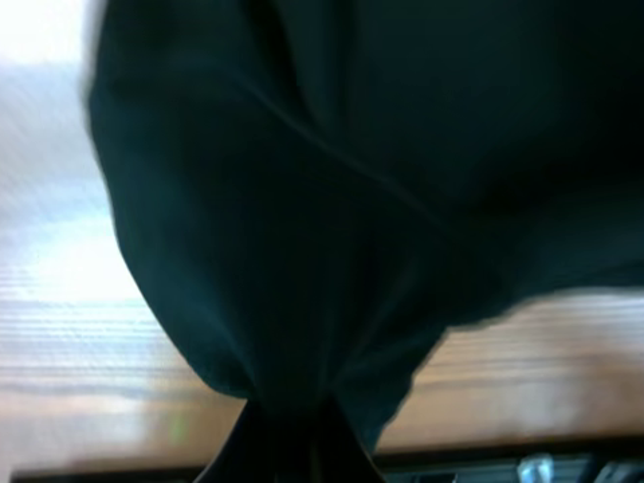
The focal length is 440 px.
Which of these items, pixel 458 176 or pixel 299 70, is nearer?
pixel 299 70

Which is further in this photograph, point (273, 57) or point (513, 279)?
point (513, 279)

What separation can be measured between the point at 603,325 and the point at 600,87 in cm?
18.9

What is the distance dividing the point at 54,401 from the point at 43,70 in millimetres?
265

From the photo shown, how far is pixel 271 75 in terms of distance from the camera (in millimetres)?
226

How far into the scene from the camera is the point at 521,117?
0.251 m

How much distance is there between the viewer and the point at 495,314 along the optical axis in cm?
32.6

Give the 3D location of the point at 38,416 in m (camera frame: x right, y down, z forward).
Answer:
(-0.238, 0.147, 0.348)

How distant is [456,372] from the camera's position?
0.359 metres

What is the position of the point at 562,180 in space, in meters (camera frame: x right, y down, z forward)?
(0.146, -0.037, 0.272)

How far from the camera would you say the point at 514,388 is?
377 mm

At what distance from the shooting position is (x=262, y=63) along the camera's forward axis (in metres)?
0.222

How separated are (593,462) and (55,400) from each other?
0.482 m

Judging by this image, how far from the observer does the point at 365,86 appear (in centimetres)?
23.1

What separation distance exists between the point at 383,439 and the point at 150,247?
27.5 cm

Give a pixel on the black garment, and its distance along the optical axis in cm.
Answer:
[405, 201], 27.3 cm

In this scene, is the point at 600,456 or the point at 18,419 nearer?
the point at 18,419

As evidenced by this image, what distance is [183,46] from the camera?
21.5 cm
